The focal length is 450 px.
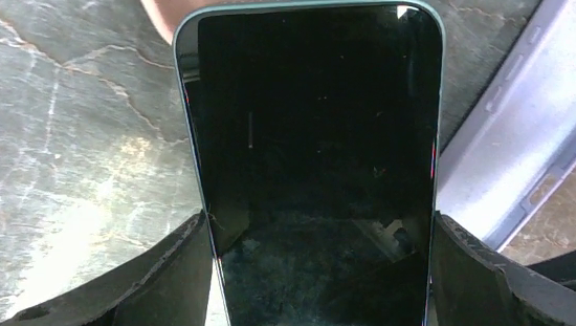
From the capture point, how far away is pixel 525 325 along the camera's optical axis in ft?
0.226

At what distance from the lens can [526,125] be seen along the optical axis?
0.206 metres

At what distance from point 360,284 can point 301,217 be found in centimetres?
3.3

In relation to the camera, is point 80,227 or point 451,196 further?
point 451,196

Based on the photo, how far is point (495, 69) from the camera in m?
0.182

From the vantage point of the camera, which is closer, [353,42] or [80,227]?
[353,42]

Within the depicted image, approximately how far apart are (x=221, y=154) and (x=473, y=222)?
164mm

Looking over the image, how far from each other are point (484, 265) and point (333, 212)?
0.183 ft

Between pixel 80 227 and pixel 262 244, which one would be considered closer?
pixel 262 244

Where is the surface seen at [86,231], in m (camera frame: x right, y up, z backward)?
(-0.073, -0.025, -0.172)

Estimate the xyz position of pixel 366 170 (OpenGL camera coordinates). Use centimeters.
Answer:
(2.3, -0.2, -13.3)

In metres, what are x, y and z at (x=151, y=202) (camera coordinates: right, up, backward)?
(-0.050, -0.015, -0.173)

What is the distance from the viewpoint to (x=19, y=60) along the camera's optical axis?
132 mm

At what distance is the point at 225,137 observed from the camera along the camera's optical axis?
0.439 feet

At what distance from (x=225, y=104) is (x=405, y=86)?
0.050 m

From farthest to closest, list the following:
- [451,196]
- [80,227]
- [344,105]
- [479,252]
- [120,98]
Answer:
[451,196] → [80,227] → [120,98] → [344,105] → [479,252]

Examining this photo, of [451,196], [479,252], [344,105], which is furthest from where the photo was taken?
[451,196]

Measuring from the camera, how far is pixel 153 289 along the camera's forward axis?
8.8cm

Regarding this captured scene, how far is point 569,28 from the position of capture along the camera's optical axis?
0.574 ft

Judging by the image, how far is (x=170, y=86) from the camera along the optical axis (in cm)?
14.8

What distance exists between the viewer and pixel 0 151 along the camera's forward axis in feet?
0.478

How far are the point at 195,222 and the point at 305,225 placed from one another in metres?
0.034

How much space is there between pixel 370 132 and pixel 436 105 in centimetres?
2.0
